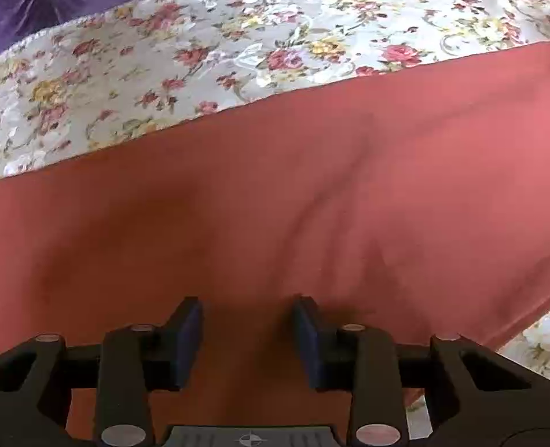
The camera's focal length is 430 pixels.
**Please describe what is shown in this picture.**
A smooth reddish piece of fabric lies on a white floral-patterned cloth, with a black two-sided gripper visible at the bottom edge and a patch of purple in the upper-left corner.

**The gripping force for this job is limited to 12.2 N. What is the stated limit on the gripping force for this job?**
The gripping force is limited to 12.2 N.

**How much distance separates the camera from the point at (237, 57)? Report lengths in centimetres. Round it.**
29 cm from the camera.

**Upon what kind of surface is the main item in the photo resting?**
It is resting on a white cloth with a floral print.

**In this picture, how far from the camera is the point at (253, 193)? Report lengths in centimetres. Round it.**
Its depth is about 21 cm.

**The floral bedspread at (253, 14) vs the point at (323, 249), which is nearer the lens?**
Going with the point at (323, 249).

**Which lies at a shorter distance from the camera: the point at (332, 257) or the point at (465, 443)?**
The closer one is the point at (465, 443).

